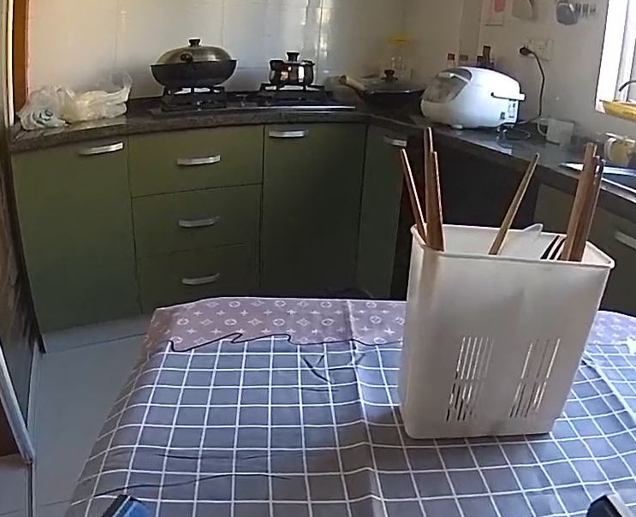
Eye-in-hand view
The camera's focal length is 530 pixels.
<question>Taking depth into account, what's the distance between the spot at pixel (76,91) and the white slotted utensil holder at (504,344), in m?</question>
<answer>around 2.088m</answer>
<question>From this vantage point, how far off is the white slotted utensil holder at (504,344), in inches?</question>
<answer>around 13.9in</answer>
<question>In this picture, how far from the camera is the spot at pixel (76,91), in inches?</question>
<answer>around 76.2in</answer>
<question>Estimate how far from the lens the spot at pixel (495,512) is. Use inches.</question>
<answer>around 12.4in</answer>
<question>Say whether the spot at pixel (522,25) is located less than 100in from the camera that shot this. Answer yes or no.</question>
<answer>yes</answer>
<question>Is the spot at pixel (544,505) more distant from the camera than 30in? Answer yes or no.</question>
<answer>no</answer>
